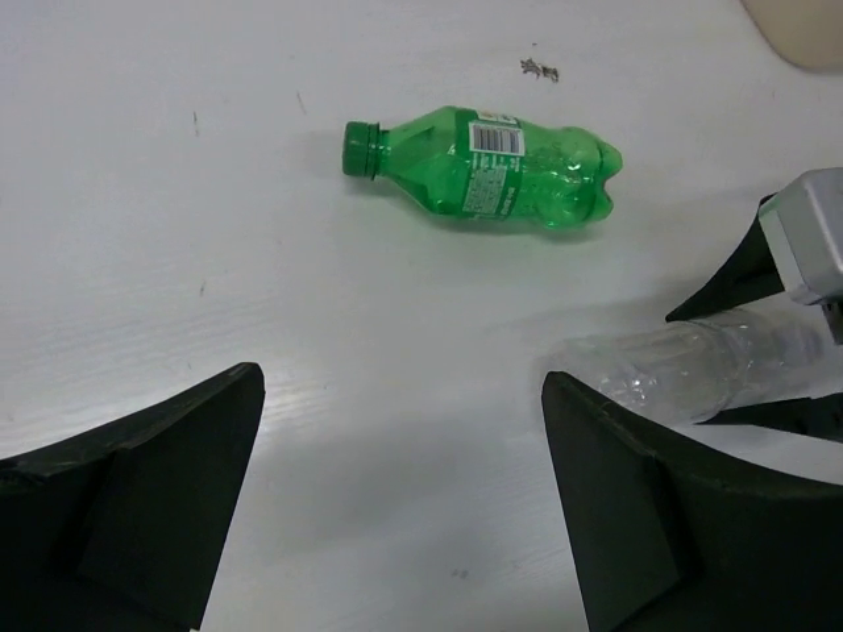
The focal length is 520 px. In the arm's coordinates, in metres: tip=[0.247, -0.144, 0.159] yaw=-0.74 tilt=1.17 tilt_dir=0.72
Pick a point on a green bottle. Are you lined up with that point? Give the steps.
Green bottle: pixel (469, 163)
Where the gripper would land if lowered vertically: (347, 419)
Offset right in the picture ≈ 0.053 m
Offset up in the picture ≈ 0.131 m
Picture right, in the arm's axes = (cos(yaw), sin(yaw)) = (cos(-0.74), sin(-0.74)) = (0.738, -0.674)
Picture up, in the arm's axes = (-sin(yaw), cos(yaw)) = (0.674, 0.738)
Move = offset right × picture right + offset up × picture up = 0.053 × (0.738, -0.674) + 0.131 × (0.674, 0.738) = (0.127, 0.061) m
Goal = tip + move = (0.247, -0.144) + (0.127, 0.061) = (0.374, -0.083) m
Distance to move = √(0.127² + 0.061²) = 0.141 m
Lined up (within 0.02 m)? 0.141 ≥ 0.02, so no
